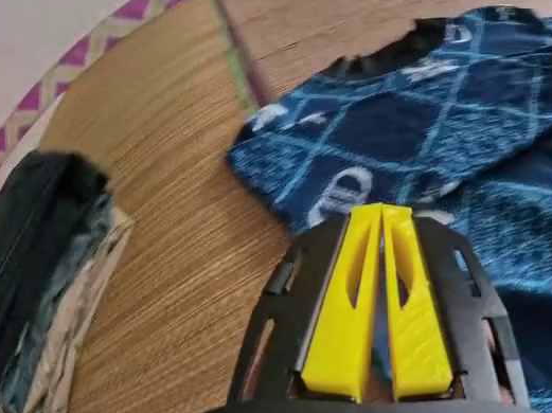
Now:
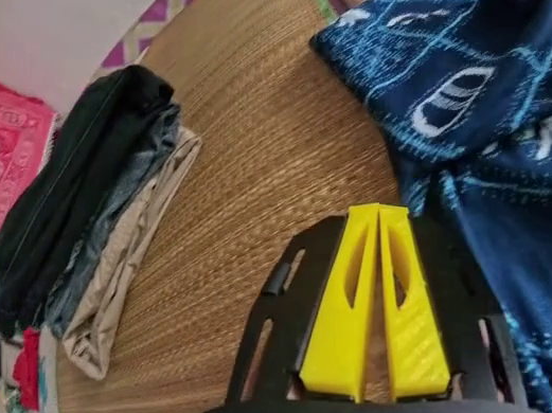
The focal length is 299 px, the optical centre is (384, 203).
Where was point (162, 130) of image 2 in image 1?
[97, 215]
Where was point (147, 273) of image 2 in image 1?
[92, 355]
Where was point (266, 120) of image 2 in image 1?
[196, 212]
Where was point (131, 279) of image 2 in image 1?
[76, 359]
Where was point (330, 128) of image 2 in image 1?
[254, 226]
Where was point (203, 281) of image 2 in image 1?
[153, 362]
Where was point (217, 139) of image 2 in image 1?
[149, 224]
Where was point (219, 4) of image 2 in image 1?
[141, 61]
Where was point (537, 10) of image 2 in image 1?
[427, 118]
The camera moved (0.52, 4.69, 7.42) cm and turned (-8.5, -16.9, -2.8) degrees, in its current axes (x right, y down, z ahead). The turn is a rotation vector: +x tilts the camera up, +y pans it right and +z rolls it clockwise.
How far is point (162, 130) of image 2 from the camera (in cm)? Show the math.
Same point in image 1: (97, 215)
Lens distortion: too large to triangulate
Depth by eye ≈ 36.2 cm
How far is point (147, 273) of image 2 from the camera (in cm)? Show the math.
Same point in image 1: (92, 355)
Lens distortion: too large to triangulate
Depth by eye ≈ 34.2 cm
